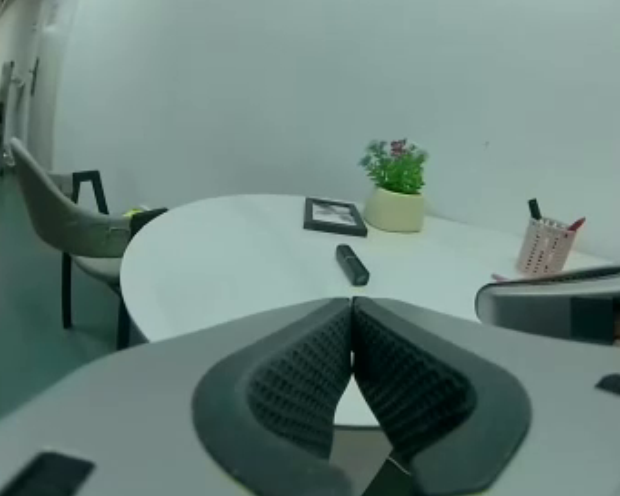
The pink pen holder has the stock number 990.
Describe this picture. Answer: A gripper points toward a white table against a pale wall, with a few small items on the table and a chair to the left.
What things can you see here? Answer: There is a white table, a potted plant, a black-framed picture, a small dark object, a pink pen holder with pens, a chair and a gripper.
Is the distance from the camera to pixel (191, 119) greater than the distance to the potted plant near (395, 189)? Answer: yes
Estimate the camera's range to the pen cup near (546, 244). Measure in millimetres. Answer: 393 mm
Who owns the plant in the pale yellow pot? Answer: The photo doesn't show that.
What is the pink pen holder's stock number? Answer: 990
